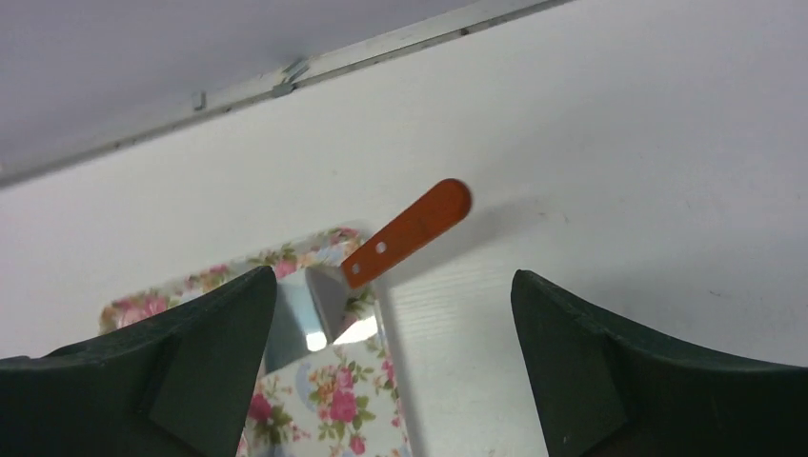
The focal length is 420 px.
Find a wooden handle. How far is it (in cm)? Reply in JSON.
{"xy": [438, 209], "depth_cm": 23.9}
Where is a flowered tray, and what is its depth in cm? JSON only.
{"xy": [327, 404], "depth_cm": 33.3}
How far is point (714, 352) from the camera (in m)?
0.08
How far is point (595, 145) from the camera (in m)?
0.31
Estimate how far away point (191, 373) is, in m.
0.09
